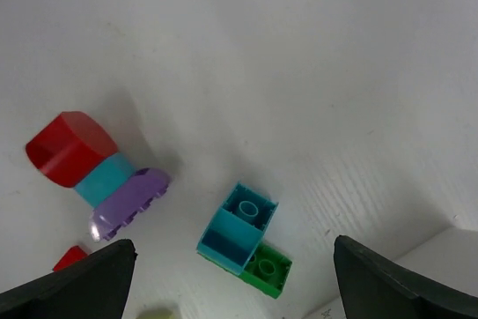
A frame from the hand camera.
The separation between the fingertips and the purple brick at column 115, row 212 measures 12 centimeters.
